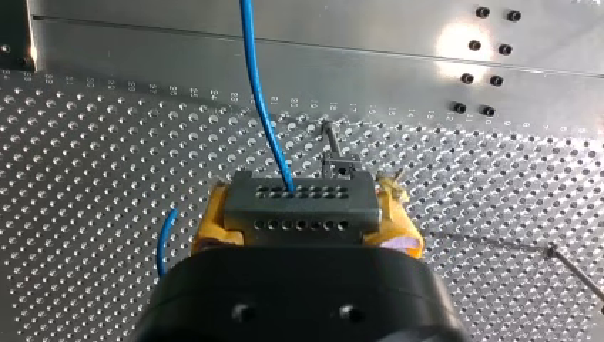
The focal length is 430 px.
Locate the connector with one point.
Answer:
(299, 204)

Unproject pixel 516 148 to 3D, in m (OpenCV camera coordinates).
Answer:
(0.225, -0.036, 0.457)

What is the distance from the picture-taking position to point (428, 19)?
0.406 metres

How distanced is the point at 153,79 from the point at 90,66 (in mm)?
59

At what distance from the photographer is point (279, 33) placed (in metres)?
0.407

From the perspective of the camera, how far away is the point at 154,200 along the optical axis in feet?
1.535

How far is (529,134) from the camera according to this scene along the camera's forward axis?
450 millimetres

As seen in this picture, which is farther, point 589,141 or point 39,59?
point 589,141

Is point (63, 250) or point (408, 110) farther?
point (63, 250)

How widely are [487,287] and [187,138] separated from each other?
0.391 meters

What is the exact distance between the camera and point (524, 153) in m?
0.458

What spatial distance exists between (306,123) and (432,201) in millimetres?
166

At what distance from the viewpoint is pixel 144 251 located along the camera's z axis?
491 millimetres

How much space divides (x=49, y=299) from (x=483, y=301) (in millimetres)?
524

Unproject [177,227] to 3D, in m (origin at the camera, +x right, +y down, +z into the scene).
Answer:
(-0.141, 0.049, 0.480)

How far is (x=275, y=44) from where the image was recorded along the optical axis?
0.411 m

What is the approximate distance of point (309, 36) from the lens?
1.342 ft
